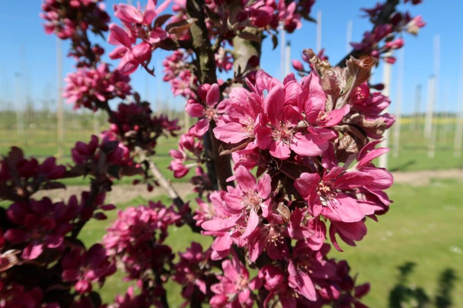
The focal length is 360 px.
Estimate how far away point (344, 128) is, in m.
0.249
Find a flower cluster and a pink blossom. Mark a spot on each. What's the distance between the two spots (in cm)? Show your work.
Flower cluster: at (293, 184), depth ≈ 24.5 cm
Pink blossom: at (333, 193), depth ≈ 23.9 cm
Gap in the image plane ≈ 2.7 cm
Depth gap = 24.5 − 23.9 = 0.6 cm
Straight-line distance = √(gap in the image plane² + depth gap²) = √(2.7² + 0.6²) = 2.8 cm
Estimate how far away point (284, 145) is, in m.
0.231
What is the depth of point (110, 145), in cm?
34.9
